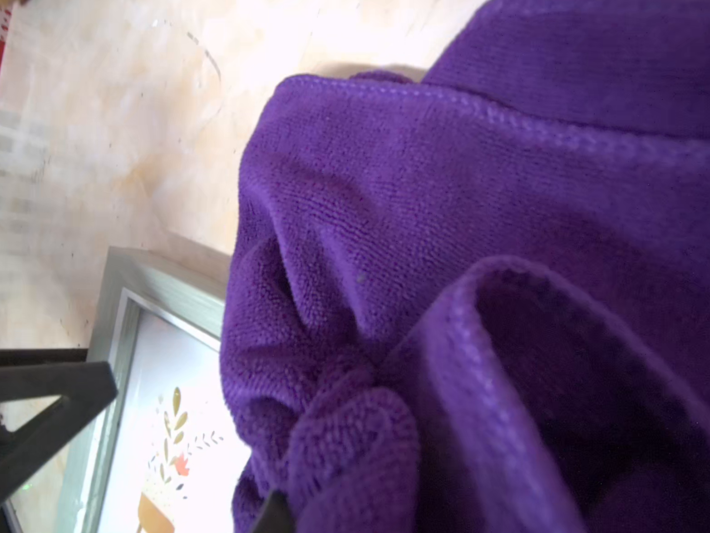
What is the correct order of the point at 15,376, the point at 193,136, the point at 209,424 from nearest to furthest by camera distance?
the point at 15,376 → the point at 209,424 → the point at 193,136

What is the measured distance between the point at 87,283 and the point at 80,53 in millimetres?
194

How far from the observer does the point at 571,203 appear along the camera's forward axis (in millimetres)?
77

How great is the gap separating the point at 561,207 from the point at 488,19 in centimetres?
5.1

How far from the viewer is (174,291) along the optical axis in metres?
0.141

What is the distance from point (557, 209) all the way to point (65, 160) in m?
0.350

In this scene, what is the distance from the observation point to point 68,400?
0.108 metres

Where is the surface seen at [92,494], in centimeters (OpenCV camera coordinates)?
(-15.5, 12.5, 16.7)

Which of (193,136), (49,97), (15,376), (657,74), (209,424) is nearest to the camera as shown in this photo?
(657,74)

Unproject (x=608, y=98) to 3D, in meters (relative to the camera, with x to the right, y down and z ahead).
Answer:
(0.058, -0.036, 0.076)

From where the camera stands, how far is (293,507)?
0.217 ft

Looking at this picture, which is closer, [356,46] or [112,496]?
[356,46]

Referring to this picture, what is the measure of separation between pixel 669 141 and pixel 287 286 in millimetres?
94

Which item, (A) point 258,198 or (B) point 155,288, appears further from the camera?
(B) point 155,288

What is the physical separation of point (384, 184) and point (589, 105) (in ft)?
0.164

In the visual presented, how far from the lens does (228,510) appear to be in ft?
0.432

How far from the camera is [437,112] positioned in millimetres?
88

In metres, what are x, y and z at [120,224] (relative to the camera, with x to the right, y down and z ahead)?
(-0.162, -0.027, 0.195)

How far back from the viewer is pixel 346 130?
9.6 cm

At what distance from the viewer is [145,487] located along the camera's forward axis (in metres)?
0.158

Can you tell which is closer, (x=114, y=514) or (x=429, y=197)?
(x=429, y=197)

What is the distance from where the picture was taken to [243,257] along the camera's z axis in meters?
0.101

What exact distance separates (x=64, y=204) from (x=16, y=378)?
205 mm
